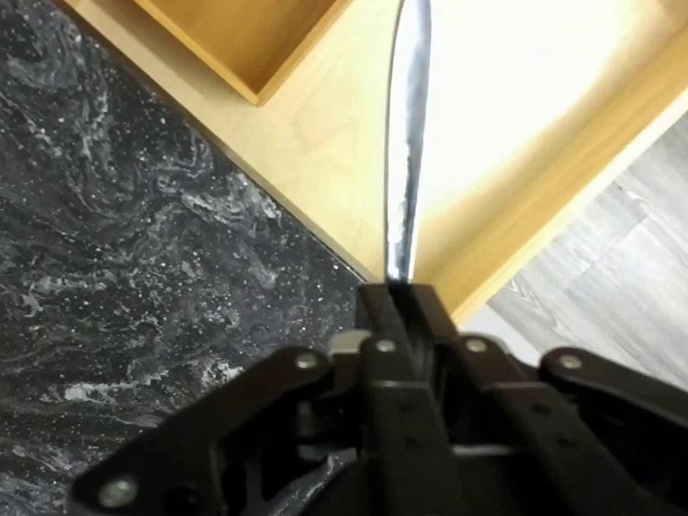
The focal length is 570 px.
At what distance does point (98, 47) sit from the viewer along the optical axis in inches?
11.48

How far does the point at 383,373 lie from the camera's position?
0.12m

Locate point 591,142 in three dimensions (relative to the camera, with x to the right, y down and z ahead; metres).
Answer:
(0.182, -0.086, 0.443)

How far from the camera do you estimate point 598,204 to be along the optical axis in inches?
49.46

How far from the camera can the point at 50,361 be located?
1.102ft

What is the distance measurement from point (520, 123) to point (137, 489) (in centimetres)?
44.7

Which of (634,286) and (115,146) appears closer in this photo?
(115,146)

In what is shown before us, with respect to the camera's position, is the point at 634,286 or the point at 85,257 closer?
the point at 85,257

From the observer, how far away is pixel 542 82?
1.515 feet

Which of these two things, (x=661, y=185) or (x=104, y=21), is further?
(x=661, y=185)

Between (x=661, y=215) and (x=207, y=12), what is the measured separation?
1.15 metres

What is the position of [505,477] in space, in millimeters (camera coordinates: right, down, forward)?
(25, 35, 93)

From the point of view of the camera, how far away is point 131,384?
34.2cm

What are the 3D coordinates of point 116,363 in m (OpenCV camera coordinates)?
(-0.139, 0.065, 0.338)

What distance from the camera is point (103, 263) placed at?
1.057ft

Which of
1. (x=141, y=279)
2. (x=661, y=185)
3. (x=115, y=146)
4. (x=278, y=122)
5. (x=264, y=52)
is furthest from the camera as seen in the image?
(x=661, y=185)

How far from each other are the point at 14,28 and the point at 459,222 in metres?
0.35

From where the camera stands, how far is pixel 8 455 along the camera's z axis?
351 millimetres

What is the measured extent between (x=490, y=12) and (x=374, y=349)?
394 millimetres

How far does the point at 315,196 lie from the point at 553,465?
0.40 metres

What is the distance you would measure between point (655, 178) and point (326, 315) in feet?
3.74

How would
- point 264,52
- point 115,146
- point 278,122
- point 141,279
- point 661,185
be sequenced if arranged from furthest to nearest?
point 661,185 > point 278,122 > point 264,52 > point 141,279 > point 115,146

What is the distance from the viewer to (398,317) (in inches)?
5.80
